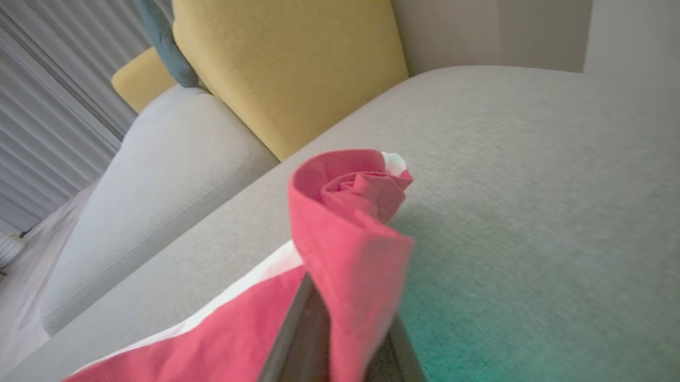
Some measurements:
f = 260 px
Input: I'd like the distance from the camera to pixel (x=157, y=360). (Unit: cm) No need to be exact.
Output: 16 centimeters
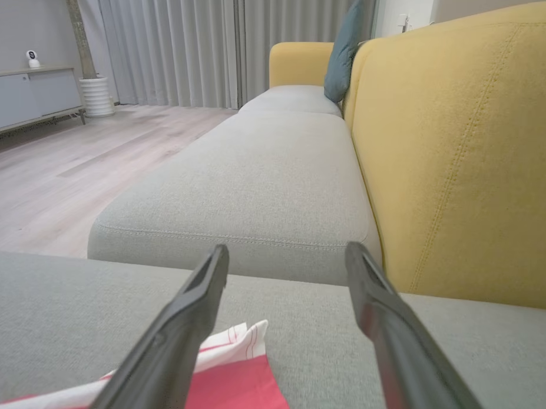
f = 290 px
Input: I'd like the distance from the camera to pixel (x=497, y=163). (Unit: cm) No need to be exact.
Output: 32 centimeters
